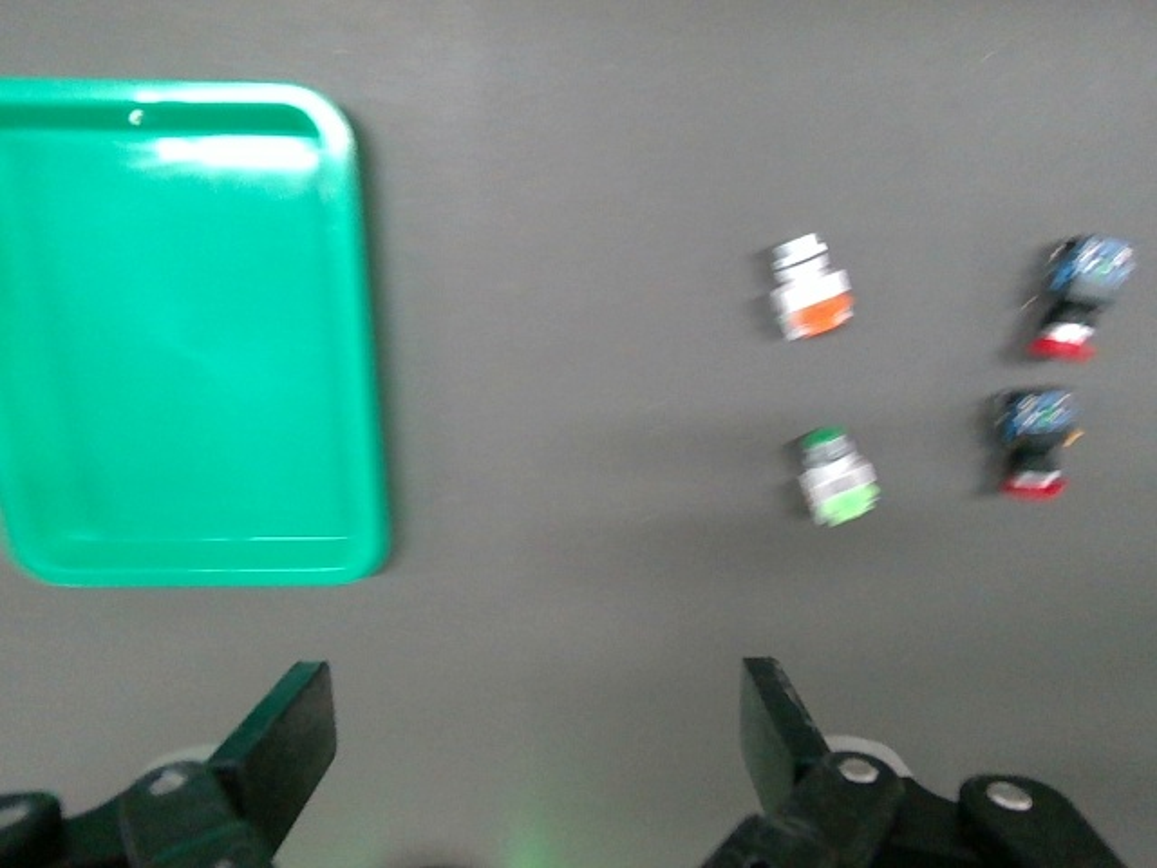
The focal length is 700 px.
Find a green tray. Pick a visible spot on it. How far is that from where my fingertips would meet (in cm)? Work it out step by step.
Where the fingertips would meet: at (540, 706), depth ≈ 16.4 cm
Green tray: at (190, 425), depth ≈ 49.8 cm
Ahead = object depth - fingertip depth = 49.8 - 16.4 = 33.4 cm
Right of the fingertips ≈ -27.1 cm
Down from the fingertips ≈ -7.4 cm
Total distance = sqrt(ahead^2 + right^2 + down^2) = sqrt(33.4^2 + (-27.1)^2 + (-7.4)^2) = 43.6 cm
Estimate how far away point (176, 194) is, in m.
0.456
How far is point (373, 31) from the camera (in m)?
0.435
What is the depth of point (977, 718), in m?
0.582
